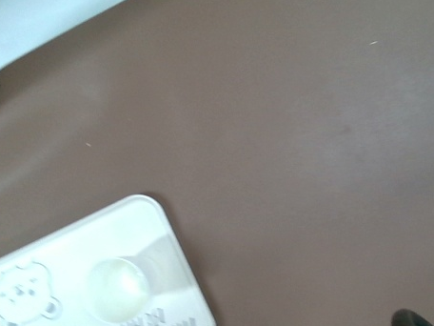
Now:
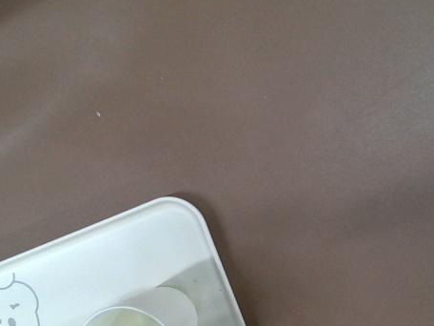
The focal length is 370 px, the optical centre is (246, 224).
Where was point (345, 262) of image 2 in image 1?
[254, 229]
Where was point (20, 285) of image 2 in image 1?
[37, 265]
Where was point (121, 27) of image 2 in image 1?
[100, 88]
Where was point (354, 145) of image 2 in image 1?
[253, 153]
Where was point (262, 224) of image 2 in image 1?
[199, 208]
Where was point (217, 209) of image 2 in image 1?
[169, 201]
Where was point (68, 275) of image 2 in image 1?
[70, 254]
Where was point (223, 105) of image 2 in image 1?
[169, 134]
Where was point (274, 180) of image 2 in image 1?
[205, 179]
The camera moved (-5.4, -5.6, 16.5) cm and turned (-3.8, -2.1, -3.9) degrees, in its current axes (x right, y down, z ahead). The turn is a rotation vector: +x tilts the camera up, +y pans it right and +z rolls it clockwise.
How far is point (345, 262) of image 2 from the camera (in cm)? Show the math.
Match in image 1: (254, 229)
Lens distortion: small
With the camera's turn undone = (254, 229) rotated by (3.8, 2.1, 3.9) degrees = (268, 205)
Shift in x = 268 - 345 = -77 px
Pixels from centre = 268 - 246 = 22 px
Depth = (focal length · move right - pixels from centre · move ahead) / shift = (370 · (-5.4) - 22 · 16.5) / (-77) = (-1998 - 363) / (-77) = -2361 / (-77) = 30.7 cm
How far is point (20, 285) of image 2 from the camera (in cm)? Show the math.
Match in image 1: (37, 265)
Lens distortion: small
With the camera's turn undone = (37, 265) rotated by (3.8, 2.1, 3.9) degrees = (54, 226)
Shift in y = 226 - 285 = -59 px
Pixels from centre = 226 - 224 = 2 px
Depth = (focal length · move down - pixels from centre · move ahead) / shift = (370 · (-5.6) - 2 · 16.5) / (-59) = (-2072 - 33) / (-59) = -2105 / (-59) = 35.7 cm
